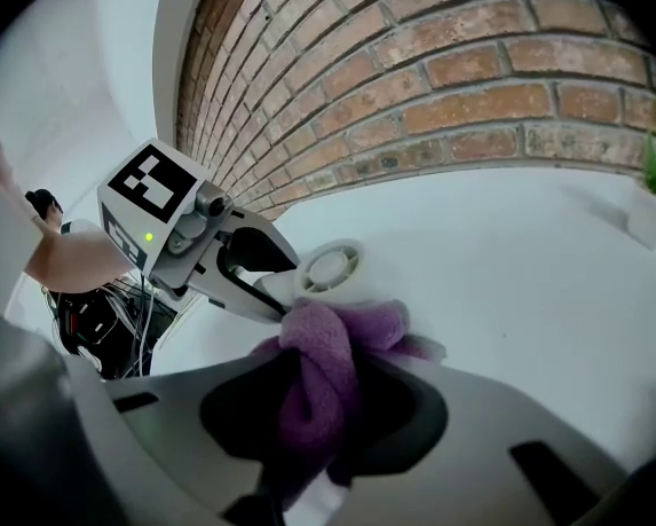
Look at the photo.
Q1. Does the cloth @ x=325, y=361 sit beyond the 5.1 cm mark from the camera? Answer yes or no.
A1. yes

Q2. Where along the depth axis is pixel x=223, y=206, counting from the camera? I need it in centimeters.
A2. about 14 cm

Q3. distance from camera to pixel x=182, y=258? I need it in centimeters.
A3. about 12 cm

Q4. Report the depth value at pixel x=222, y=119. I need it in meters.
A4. about 0.44 m

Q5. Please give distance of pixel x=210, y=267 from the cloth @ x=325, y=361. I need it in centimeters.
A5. about 12 cm

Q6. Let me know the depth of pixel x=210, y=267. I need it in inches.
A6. about 5 in

